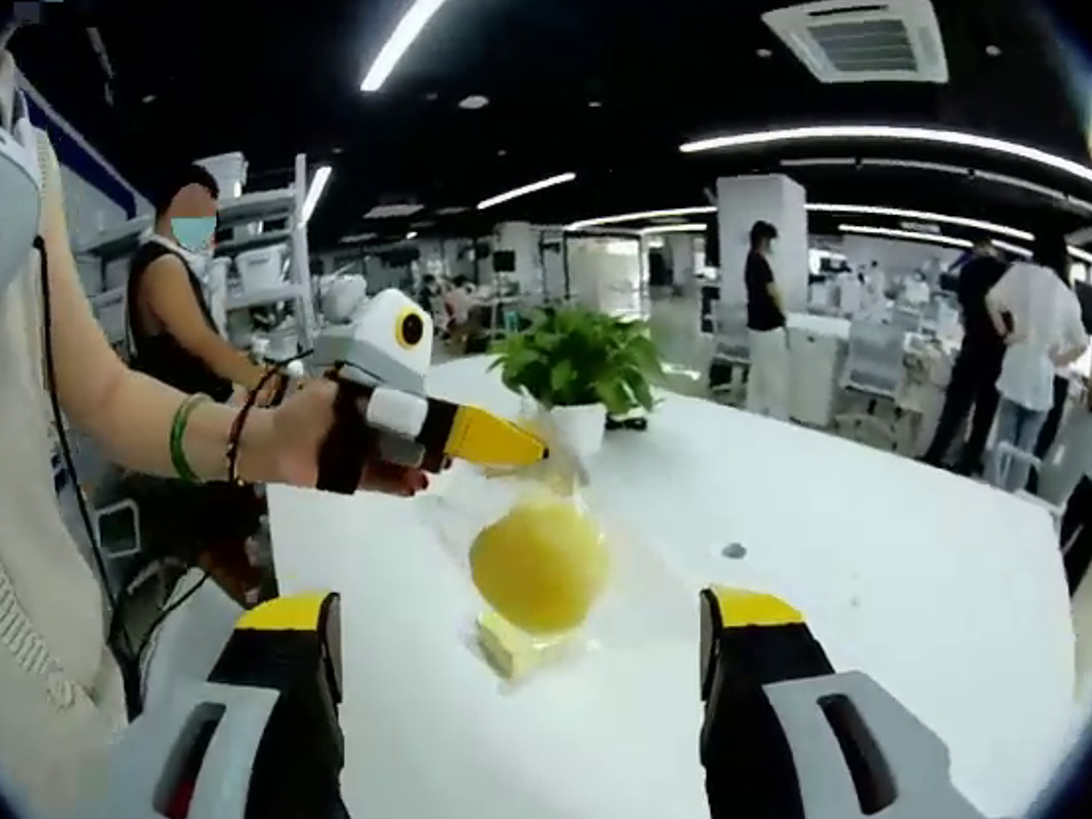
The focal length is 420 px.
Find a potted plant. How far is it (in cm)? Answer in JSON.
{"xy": [577, 363], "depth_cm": 81.9}
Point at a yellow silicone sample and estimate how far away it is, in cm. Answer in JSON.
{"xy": [540, 562], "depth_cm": 20.1}
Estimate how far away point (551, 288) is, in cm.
605.1
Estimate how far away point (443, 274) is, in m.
5.916
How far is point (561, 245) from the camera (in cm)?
583.4
